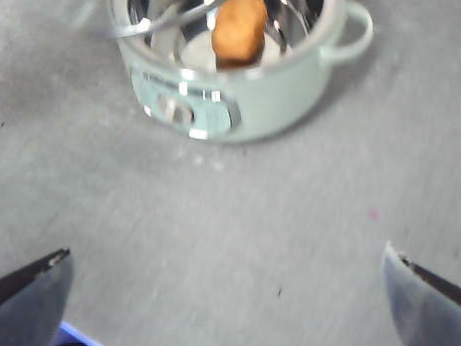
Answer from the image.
### Give me the in-plane correction for aiming the gripper at the orange-brown potato. [millimetres]
6 mm right; 53 mm up.

### gripper pushed 200 mm where it points... still short of the orange-brown potato? Write 1 for yes and 0 for no.
1

